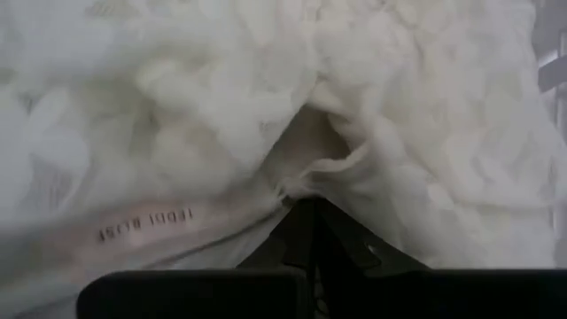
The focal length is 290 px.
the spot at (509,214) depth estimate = 0.135 meters.
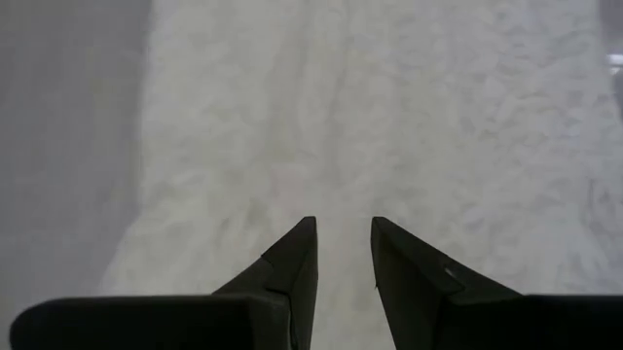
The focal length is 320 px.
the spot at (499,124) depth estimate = 0.243 meters.
